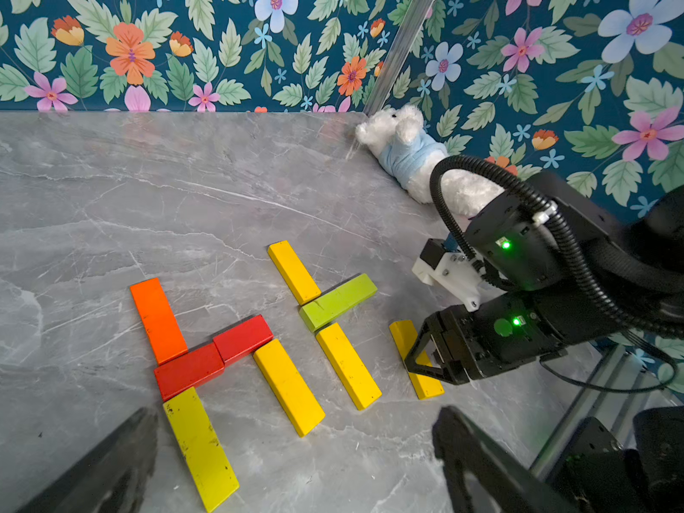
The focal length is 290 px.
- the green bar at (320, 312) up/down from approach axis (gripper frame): down 13.1 cm
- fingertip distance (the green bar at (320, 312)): 26.5 cm
